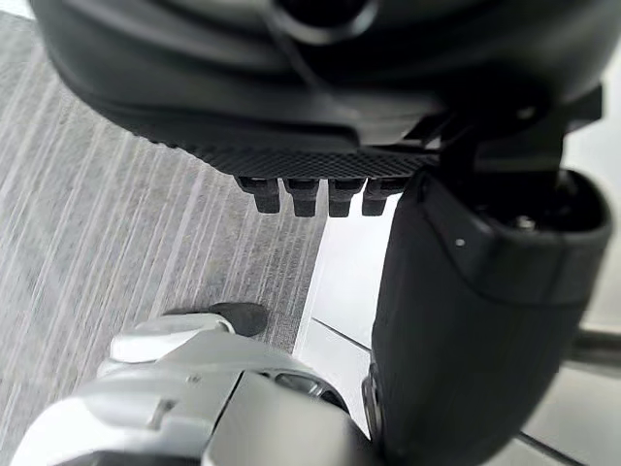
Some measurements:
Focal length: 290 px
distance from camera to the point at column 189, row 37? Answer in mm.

The camera is 38 millimetres from the point at column 189, row 37.

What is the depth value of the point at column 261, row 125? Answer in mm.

About 49 millimetres from the camera.

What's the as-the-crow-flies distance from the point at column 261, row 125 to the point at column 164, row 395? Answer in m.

About 0.057 metres, straight-line.

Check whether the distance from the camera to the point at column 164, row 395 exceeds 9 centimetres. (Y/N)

N

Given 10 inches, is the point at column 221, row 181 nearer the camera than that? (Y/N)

N

